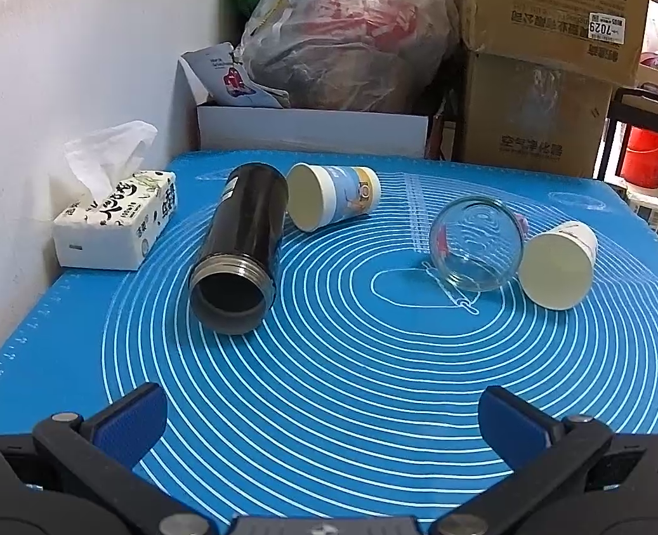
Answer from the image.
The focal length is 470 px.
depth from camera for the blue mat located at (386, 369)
around 322 mm
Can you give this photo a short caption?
Toppled cups before a robot gripper
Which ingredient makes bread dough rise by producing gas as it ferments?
Yeast
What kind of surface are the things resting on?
They are on a blue mat printed with white concentric rings.
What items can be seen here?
Black flask, two paper cups, clear glass, tissues, cardboard boxes, plastic bag, gripper
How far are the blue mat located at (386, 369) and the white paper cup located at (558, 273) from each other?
around 173 mm
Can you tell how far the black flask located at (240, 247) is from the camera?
around 341 mm
